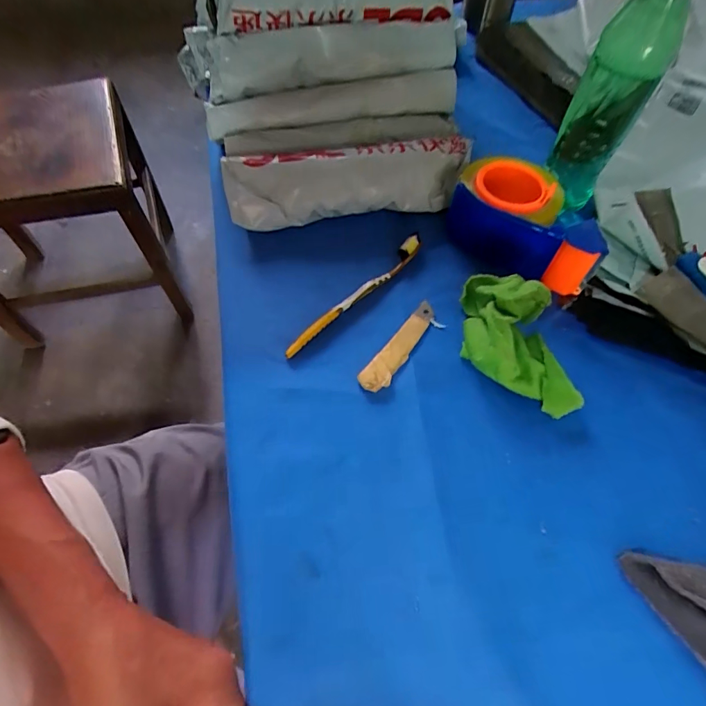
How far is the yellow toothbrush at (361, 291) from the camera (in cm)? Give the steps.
Opposite edges: (287, 359), (419, 240)
Actual size across the line of sight ≈ 17.1 cm
Size in the image = √((419 − 287)² + (359 − 240)²) = 178 px
Focal length ≈ 440 px
Depth = focal length × actual size ÷ size in the image = 440 × 17.1 ÷ 178 = 42.3 cm
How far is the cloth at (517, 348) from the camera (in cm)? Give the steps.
Opposite edges: (509, 275), (553, 418)
Actual size across the line of sight ≈ 13.1 cm
Size in the image = √((553 − 509)² + (418 − 275)²) = 150 px
Depth = focal length × actual size ÷ size in the image = 440 × 13.1 ÷ 150 = 38.4 cm
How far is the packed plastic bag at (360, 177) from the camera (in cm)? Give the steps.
Opposite edges: (223, 185), (468, 162)
Actual size across the line of sight ≈ 26.5 cm
Size in the image = √((468 − 223)² + (185 − 162)²) = 246 px
Depth = focal length × actual size ÷ size in the image = 440 × 26.5 ÷ 246 = 47.4 cm
